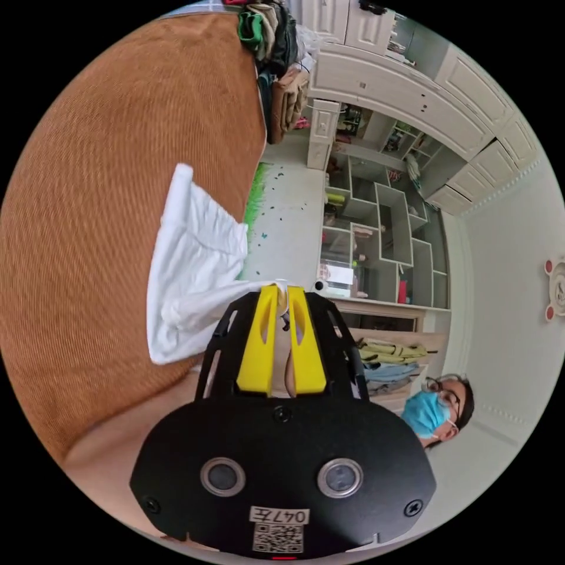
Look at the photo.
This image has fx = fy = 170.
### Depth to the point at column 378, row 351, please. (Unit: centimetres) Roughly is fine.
The camera is 168 cm from the point at column 378, row 351.

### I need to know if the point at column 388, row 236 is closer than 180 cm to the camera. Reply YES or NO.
NO

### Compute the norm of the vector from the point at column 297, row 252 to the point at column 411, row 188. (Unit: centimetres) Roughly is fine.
Around 286 cm.

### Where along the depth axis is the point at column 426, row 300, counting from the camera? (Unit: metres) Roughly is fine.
Looks like 2.19 m.

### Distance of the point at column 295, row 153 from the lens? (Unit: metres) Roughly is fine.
2.31 m or so.

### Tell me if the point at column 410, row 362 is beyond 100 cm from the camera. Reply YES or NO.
YES

